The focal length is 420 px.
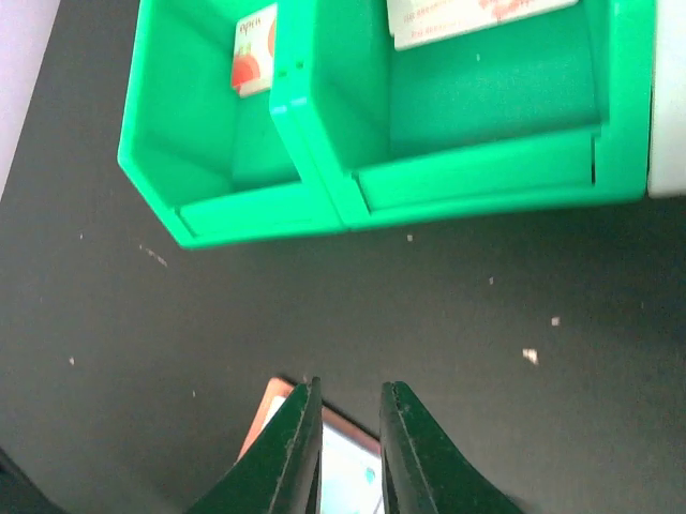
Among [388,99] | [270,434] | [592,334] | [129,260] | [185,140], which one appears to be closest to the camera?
[270,434]

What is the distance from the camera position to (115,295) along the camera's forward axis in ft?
1.132

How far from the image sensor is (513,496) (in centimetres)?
17.5

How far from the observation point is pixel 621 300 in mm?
168

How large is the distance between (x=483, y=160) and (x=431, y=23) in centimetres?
9.4

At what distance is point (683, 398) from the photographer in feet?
0.502

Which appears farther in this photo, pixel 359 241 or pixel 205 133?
pixel 205 133

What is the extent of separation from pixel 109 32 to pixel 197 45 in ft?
0.776

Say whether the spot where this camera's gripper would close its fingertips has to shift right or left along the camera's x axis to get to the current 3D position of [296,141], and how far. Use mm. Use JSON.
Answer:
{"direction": "left", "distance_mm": 21}

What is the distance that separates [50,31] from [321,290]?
59.6 centimetres

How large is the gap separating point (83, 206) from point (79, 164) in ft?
0.163

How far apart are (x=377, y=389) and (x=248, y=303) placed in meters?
0.103

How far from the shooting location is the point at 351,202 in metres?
0.192

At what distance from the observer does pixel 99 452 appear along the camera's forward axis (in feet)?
1.052

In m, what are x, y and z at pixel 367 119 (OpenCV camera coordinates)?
(0.014, -0.069, 0.208)

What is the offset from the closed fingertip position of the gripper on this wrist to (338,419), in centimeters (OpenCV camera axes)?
(-0.3, 5.2, 12.6)

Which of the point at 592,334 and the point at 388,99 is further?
the point at 388,99

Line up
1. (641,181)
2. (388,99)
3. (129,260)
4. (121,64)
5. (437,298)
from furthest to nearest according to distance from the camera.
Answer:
(121,64), (129,260), (388,99), (437,298), (641,181)

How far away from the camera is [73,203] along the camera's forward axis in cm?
40.8

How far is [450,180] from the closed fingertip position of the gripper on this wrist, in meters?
0.108

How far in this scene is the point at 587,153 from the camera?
0.144m

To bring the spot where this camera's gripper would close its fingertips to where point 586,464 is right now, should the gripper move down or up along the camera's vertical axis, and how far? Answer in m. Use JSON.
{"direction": "down", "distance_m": 0.048}

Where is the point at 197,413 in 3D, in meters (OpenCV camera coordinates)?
(-0.093, 0.102, 0.275)

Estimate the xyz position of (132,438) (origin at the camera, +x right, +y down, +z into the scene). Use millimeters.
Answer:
(-151, 132, 304)

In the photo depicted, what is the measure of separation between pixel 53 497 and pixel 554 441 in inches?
15.18

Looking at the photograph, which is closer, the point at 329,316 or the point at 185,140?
the point at 329,316

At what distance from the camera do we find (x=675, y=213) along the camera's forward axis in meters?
0.164
